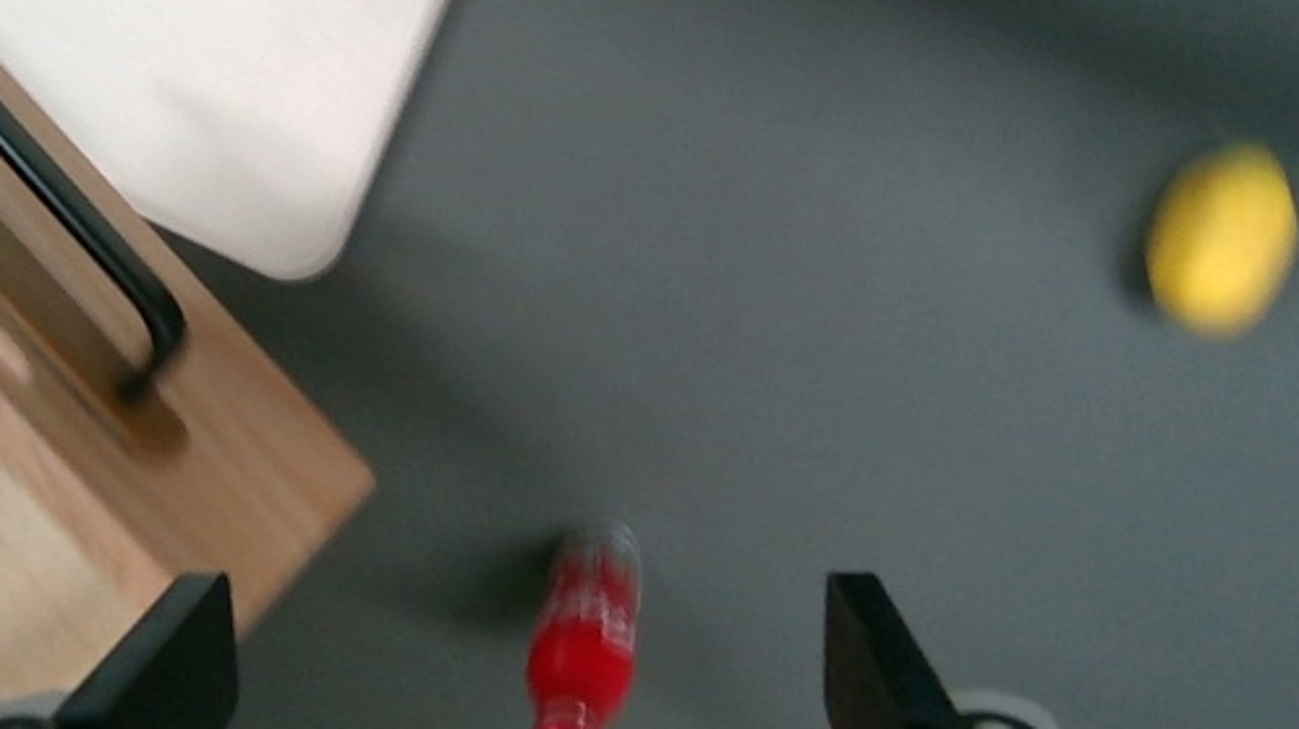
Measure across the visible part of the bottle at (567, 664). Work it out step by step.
Physical span ≈ 5.0 cm
Edges: (529, 663), (636, 668)
Span in the image = √((636 − 529)² + (668 − 663)²) = 107 px
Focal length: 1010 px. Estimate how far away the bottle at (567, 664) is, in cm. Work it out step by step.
Depth = focal length × physical span / span in the image = 1010 × 5.0 / 107 = 47.2 cm
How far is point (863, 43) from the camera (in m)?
0.545
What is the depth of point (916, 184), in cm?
55.3
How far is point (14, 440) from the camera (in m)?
0.260
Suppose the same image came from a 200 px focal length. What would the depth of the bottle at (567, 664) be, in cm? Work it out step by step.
Depth = focal length × physical span / span in the image = 200 × 5.0 / 107 = 9.3 cm
